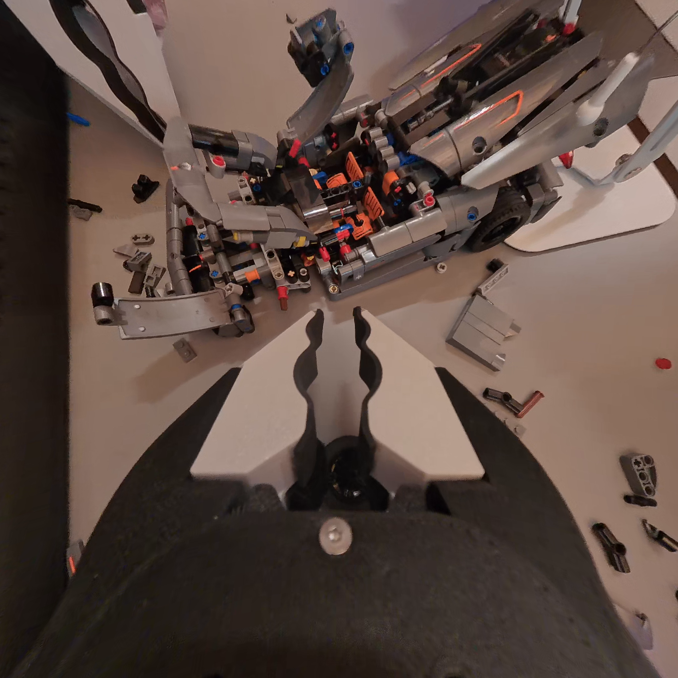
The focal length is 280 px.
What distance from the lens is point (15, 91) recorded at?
227mm

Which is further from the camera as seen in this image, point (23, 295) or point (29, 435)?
point (23, 295)

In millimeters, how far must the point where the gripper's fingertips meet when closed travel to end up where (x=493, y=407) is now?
126

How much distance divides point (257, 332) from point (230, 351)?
23 millimetres

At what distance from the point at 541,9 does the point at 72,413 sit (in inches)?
14.39

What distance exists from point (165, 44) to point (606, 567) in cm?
54.8

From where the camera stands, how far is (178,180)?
13.5cm

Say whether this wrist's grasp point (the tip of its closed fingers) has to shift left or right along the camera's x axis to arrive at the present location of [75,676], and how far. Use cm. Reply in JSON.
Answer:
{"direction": "left", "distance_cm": 3.4}

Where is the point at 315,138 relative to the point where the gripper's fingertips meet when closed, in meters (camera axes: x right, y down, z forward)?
(-0.017, -0.129, 0.052)

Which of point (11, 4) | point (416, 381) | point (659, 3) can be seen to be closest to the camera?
point (416, 381)

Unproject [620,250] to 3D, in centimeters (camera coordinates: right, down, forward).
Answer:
(23.0, -7.2, 23.3)

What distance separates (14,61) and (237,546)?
0.41m

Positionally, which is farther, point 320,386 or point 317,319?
point 320,386

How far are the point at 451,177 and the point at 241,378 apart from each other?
0.584 feet

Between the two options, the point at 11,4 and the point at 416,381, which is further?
the point at 11,4

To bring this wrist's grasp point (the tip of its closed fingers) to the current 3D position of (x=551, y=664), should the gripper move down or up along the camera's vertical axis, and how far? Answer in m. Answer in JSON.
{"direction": "down", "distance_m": 0.057}

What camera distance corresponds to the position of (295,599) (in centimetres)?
4.2

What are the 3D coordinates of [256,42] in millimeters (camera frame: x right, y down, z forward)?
(-82, -296, 284)

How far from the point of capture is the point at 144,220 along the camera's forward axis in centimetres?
22.4

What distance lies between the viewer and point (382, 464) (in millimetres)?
71

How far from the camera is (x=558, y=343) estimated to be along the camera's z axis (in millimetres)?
208

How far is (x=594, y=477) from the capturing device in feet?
0.60

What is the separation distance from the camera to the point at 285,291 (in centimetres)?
19.1

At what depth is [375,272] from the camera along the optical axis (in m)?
0.20

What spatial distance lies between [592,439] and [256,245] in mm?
267

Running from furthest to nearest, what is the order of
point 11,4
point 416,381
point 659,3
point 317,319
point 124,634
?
point 659,3
point 11,4
point 317,319
point 416,381
point 124,634

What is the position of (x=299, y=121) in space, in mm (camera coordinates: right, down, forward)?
(-27, -152, 198)
